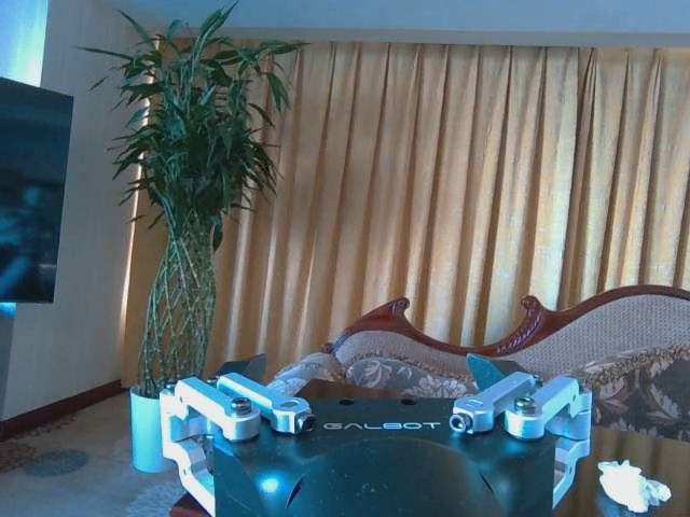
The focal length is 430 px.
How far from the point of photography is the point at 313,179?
8.550 feet

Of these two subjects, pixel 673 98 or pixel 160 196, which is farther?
pixel 673 98

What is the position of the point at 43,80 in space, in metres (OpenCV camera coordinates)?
(-1.465, -0.891, 2.040)

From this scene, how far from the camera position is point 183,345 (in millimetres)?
2020

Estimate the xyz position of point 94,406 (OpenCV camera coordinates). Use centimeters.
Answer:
(-150.8, 85.5, 252.1)

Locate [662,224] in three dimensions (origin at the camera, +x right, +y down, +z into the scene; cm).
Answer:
(171.2, -21.4, 228.0)

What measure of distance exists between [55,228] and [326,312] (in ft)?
4.784

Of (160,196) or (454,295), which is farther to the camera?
(454,295)

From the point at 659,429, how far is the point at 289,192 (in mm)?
2116

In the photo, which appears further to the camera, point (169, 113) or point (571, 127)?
point (571, 127)

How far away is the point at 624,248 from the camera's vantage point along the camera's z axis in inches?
91.13

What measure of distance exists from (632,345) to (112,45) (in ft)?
9.866

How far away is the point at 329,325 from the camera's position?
2.597 metres

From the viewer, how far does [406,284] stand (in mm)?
2502

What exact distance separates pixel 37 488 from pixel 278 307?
139.9cm

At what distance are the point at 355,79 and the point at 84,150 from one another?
5.223 feet

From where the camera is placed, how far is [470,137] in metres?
2.425

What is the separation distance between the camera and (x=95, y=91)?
91.68 inches

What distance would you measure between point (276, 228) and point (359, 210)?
0.529 m

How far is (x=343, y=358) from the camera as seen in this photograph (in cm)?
188.0

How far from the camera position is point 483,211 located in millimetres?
2403
